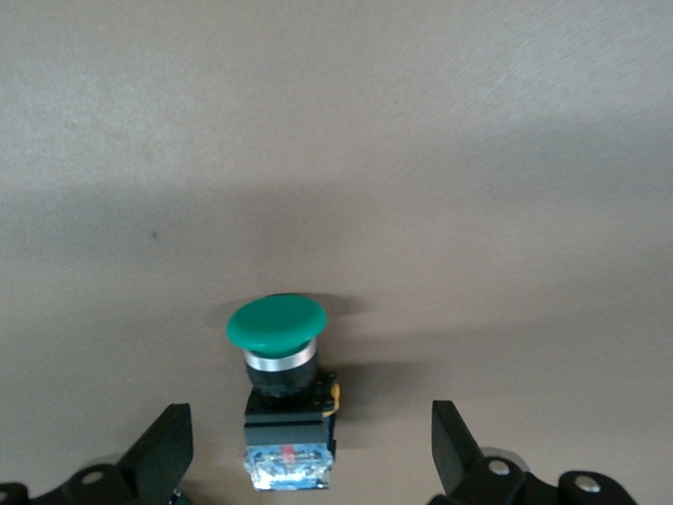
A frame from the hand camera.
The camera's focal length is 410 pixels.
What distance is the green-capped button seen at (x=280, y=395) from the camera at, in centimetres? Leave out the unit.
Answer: 16.0
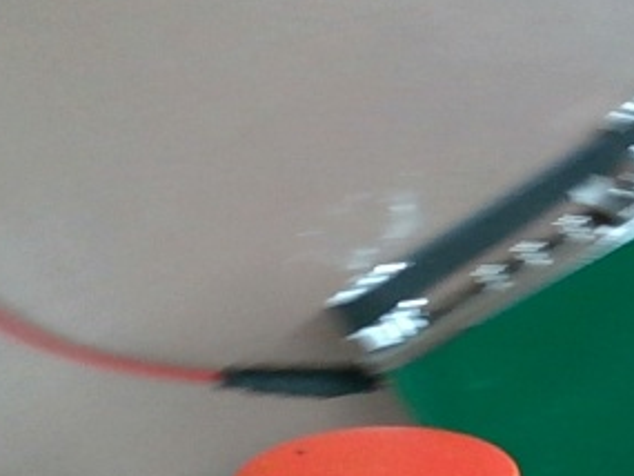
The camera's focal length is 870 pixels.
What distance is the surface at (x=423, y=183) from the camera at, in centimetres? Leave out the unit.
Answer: 31.6
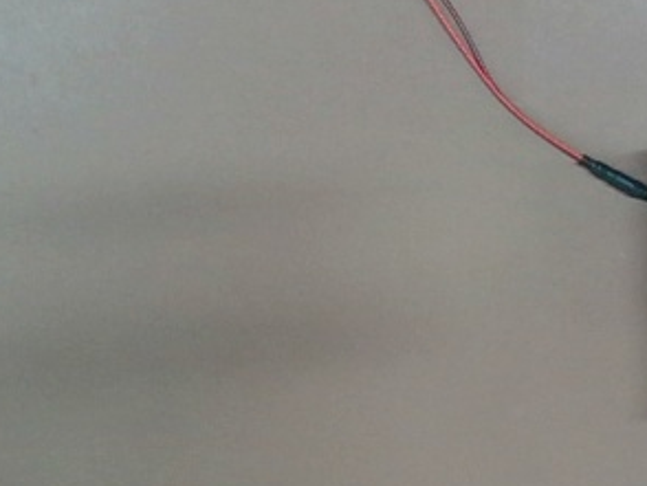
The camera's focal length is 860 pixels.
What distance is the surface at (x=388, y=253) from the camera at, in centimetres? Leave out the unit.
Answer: 57.1
